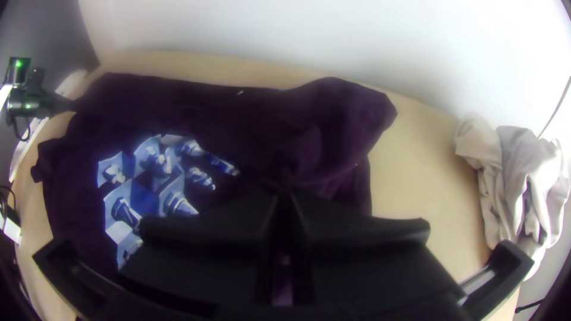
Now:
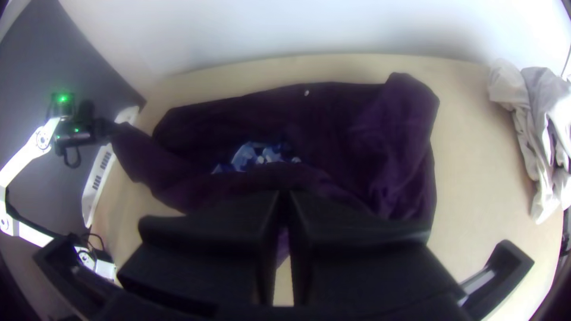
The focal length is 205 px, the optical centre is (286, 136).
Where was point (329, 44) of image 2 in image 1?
[287, 58]
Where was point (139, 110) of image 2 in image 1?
[86, 75]
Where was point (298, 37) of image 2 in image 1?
[257, 43]
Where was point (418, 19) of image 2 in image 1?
[391, 54]
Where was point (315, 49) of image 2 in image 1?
[271, 60]
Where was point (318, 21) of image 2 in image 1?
[282, 31]
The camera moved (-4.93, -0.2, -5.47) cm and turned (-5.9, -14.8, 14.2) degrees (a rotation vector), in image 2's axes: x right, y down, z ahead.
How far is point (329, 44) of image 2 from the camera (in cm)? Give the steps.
Same point in image 1: (287, 58)
Lens distortion: too large to triangulate
Depth: about 51.9 cm
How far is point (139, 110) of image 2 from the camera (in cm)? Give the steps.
Same point in image 1: (86, 75)
Lens distortion: too large to triangulate
Depth: about 67.2 cm
